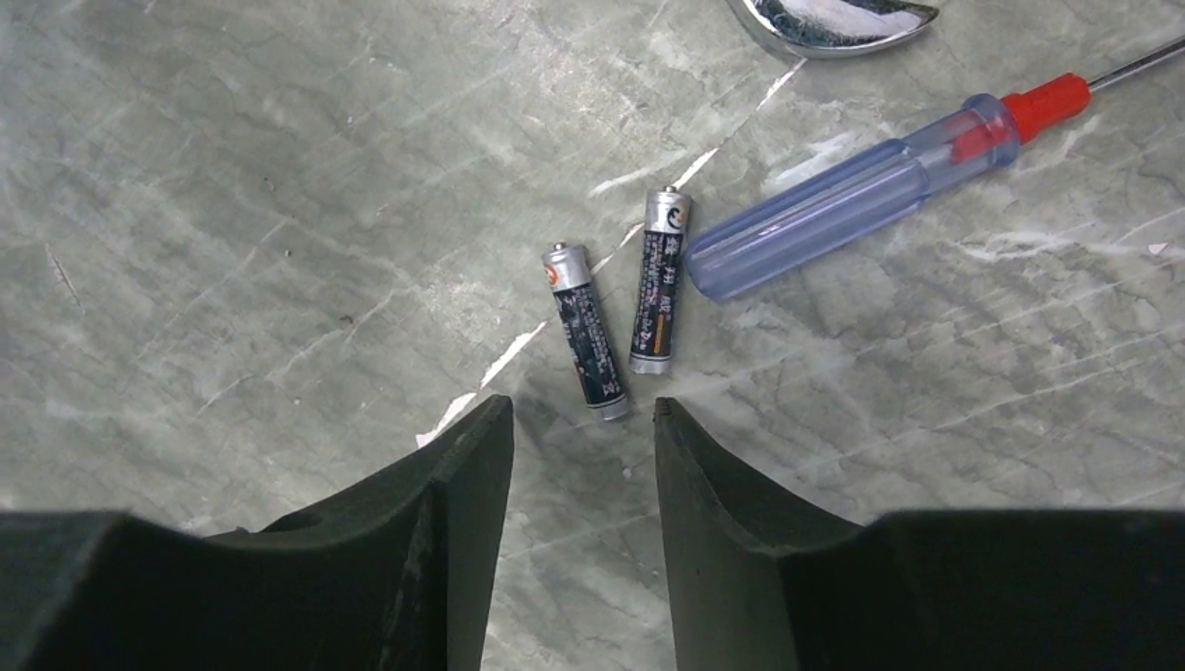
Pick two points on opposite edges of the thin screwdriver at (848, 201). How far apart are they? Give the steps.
Real span ≈ 8.5 cm
Opposite edges: (692, 280), (1085, 83)
Span in the image = √((1085 - 692)² + (280 - 83)²) = 440 px
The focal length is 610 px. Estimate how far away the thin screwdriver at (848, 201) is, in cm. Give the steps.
Distance from the camera = focal length · real span / span in the image = 610 · 8.5 / 440 = 11.8 cm
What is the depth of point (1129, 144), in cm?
12.8
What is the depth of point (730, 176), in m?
0.140
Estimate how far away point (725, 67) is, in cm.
13.5
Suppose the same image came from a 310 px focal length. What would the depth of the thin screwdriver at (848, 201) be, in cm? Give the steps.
Distance from the camera = focal length · real span / span in the image = 310 · 8.5 / 440 = 6.0 cm
